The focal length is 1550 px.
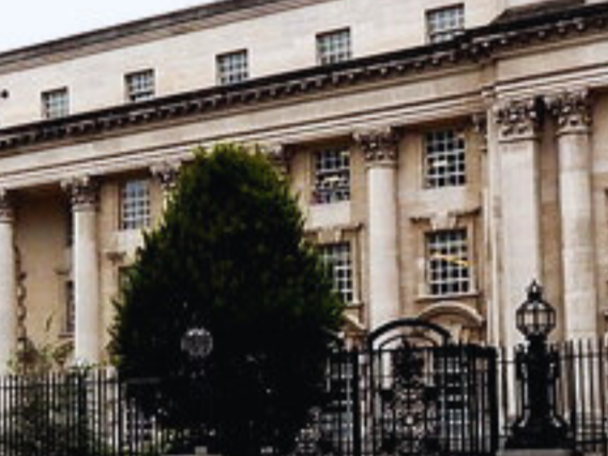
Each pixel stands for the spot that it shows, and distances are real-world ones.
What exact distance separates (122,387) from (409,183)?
2394 cm

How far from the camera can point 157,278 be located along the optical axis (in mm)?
37505

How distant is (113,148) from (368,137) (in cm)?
1069

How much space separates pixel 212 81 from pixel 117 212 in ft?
20.4

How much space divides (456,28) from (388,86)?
2943mm

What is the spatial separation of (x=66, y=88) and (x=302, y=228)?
2301 centimetres

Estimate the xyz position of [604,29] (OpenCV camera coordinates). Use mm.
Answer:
(8578, -5694, 45600)

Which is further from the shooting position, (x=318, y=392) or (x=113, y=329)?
(x=113, y=329)

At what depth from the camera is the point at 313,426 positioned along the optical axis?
3023 centimetres

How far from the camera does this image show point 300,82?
52215mm

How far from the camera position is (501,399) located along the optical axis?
3109 centimetres

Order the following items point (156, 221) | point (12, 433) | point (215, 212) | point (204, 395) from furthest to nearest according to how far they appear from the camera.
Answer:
point (156, 221)
point (215, 212)
point (12, 433)
point (204, 395)

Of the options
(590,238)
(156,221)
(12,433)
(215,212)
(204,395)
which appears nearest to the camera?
(204,395)

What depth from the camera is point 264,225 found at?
1482 inches

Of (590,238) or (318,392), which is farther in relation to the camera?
(590,238)

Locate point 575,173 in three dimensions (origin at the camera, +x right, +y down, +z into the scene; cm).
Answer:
(783, -158, 4587)

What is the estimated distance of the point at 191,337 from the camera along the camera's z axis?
978 inches

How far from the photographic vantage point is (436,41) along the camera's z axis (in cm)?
5030

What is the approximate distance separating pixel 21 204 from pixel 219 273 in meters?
26.7

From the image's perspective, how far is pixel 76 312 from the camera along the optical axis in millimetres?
57554

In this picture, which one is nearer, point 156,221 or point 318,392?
point 318,392

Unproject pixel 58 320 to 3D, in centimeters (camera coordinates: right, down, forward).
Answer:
(-960, 363, 6008)

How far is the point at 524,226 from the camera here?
46.3 metres
